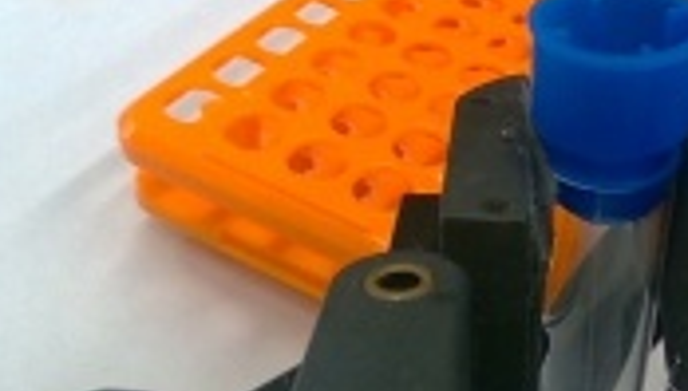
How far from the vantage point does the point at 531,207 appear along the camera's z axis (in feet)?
0.27

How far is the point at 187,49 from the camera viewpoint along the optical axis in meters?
0.38

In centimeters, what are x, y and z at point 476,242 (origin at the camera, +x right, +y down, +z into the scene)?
(1.3, 0.4, 8.0)

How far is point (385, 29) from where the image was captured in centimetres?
31.0

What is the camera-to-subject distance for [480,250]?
0.08 metres

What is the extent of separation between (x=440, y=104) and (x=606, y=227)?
0.19m

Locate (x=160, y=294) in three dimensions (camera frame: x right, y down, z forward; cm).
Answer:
(-5.5, 3.0, 28.3)

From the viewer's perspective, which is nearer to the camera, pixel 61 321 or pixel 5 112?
pixel 61 321

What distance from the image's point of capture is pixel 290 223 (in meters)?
0.24

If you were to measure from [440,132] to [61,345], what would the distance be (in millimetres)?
126

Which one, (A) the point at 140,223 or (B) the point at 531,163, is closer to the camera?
(B) the point at 531,163

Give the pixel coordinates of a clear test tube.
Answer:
[595, 317]

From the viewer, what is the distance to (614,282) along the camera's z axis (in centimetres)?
9.6

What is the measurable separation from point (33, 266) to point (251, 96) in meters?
0.09

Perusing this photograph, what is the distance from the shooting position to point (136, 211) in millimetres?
308

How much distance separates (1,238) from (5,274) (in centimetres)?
1.6

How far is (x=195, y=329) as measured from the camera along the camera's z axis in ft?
0.90

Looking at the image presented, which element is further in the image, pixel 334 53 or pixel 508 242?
pixel 334 53
